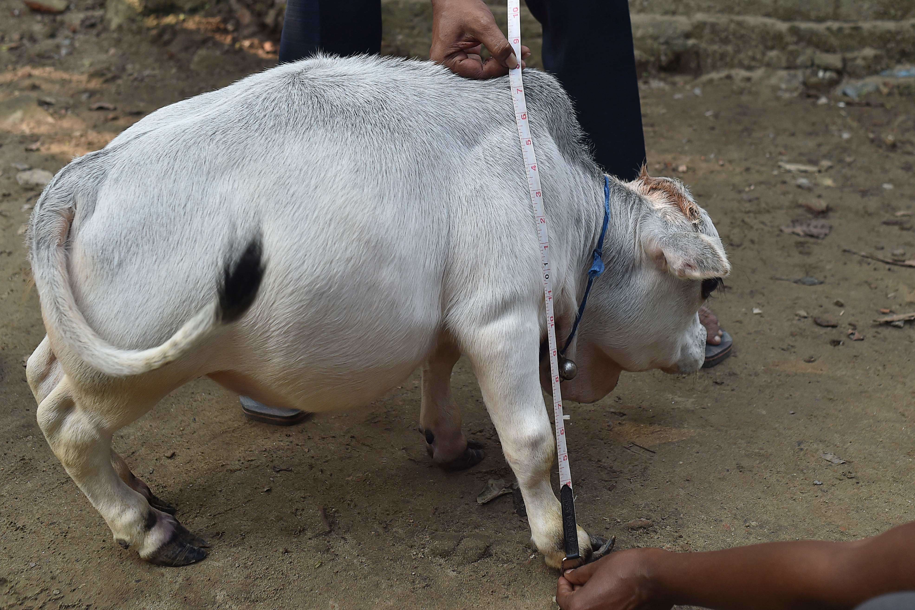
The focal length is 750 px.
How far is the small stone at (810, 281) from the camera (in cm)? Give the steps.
Endpoints: (795, 279), (822, 283)
Real size: about 16.0 cm
Apparent size = sqrt((822 - 795)^2 + (283 - 279)^2) = 27 px
Depth = focal length * real size / apparent size = 750 * 16.0 / 27 = 444.4 cm
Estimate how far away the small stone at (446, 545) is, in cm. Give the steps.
Endpoints: (429, 545), (458, 544)
Real size: about 10.0 cm
Apparent size = sqrt((458 - 429)^2 + (545 - 544)^2) = 29 px
Depth = focal length * real size / apparent size = 750 * 10.0 / 29 = 258.6 cm
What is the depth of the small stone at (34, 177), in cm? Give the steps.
Endpoints: (15, 177), (52, 177)
Real size: about 23.6 cm
Apparent size = 52 - 15 = 37 px
Depth = focal length * real size / apparent size = 750 * 23.6 / 37 = 478.4 cm
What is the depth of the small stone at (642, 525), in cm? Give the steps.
Endpoints: (626, 525), (653, 523)
Real size: about 9.6 cm
Apparent size = sqrt((653 - 626)^2 + (525 - 523)^2) = 27 px
Depth = focal length * real size / apparent size = 750 * 9.6 / 27 = 266.7 cm
